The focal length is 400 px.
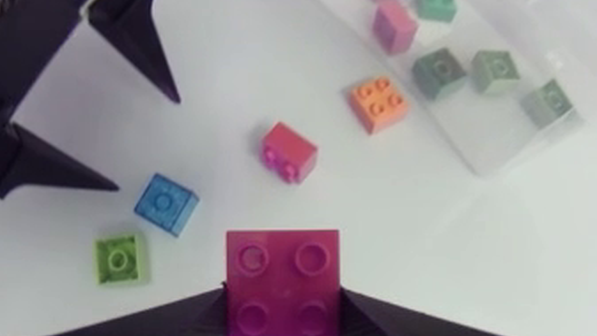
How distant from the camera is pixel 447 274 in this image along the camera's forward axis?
25.6 cm

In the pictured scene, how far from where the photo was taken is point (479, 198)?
276 mm

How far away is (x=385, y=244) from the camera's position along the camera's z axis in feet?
0.87

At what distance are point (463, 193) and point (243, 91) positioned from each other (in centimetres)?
18.3

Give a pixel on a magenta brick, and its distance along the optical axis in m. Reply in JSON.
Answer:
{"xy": [282, 285], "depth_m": 0.100}

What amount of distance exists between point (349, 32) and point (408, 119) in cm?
9.3

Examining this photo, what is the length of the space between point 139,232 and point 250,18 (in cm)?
20.2

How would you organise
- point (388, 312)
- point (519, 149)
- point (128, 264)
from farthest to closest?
point (519, 149) → point (128, 264) → point (388, 312)

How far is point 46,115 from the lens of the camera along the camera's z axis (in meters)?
0.30

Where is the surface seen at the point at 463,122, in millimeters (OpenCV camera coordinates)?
(129, -37, 297)

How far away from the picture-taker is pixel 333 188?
27.9 cm

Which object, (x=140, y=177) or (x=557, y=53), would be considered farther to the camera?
(x=557, y=53)

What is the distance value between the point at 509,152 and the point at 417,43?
0.12 meters

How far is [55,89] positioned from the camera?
1.023 feet

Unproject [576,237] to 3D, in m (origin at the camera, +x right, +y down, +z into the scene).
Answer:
(0.224, 0.052, 0.265)

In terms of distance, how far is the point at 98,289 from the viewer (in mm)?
251

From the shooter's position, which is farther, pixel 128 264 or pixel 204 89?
pixel 204 89

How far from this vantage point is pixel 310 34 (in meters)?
0.33
